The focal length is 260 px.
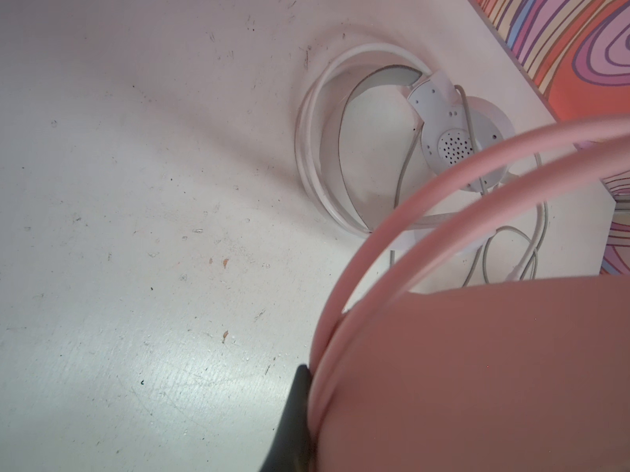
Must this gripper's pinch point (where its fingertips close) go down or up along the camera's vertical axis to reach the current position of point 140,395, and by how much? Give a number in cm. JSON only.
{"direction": "down", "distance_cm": 7.3}

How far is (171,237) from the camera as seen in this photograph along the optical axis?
0.713ft

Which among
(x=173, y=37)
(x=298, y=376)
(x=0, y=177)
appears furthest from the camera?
(x=173, y=37)

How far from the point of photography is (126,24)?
0.192m

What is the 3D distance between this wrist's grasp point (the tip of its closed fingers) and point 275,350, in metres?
0.187

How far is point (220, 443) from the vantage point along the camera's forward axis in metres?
0.251

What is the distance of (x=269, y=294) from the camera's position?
0.853 feet

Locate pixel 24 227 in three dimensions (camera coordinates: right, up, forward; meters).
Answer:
(-0.197, 0.005, 0.178)

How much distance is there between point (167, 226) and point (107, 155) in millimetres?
62

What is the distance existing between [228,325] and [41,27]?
0.793ft

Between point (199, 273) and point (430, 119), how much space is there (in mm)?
285

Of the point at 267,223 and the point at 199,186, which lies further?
the point at 267,223

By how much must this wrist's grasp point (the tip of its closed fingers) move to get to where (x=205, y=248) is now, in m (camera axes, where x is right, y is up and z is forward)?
(-0.094, 0.039, 0.135)

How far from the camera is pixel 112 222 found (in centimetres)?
19.9

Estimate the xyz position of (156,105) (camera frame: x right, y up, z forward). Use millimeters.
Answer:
(-124, 96, 205)

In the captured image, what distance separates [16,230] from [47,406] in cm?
12.0

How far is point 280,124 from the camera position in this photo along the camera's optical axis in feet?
0.824

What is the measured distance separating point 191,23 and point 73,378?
273mm

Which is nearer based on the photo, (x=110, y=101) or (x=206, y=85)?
(x=110, y=101)

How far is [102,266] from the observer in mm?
199

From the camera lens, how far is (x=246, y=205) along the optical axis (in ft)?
0.795

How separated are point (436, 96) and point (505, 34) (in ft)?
0.912

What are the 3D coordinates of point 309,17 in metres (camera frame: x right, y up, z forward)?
(-0.005, 0.199, 0.254)

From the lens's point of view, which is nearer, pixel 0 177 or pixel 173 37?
pixel 0 177

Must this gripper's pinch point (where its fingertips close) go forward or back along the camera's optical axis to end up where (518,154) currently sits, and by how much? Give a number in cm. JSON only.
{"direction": "back", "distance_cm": 3.0}

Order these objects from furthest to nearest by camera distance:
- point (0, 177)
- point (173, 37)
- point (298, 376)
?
point (173, 37) > point (0, 177) > point (298, 376)

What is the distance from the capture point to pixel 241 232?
0.243m
